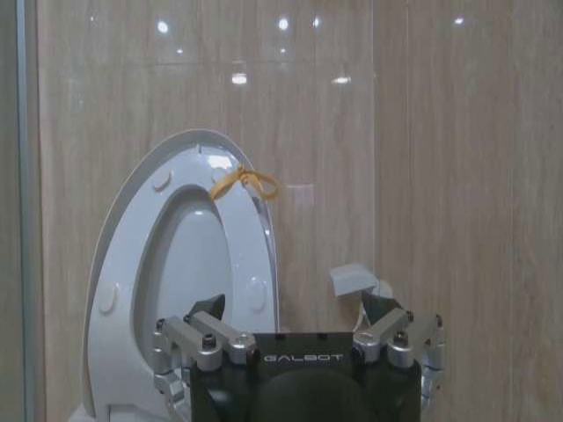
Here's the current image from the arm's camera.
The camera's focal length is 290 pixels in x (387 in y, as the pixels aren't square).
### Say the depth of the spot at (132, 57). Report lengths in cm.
89.2 cm or so.

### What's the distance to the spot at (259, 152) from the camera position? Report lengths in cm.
Its depth is about 89.4 cm.

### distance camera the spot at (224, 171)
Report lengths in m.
Roughly 0.633 m from the viewpoint.

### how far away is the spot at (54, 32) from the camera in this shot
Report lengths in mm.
The depth is 889 mm.

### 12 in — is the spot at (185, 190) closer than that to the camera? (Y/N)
N

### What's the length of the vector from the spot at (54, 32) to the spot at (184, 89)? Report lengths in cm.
Roughly 43.4 cm in a straight line.

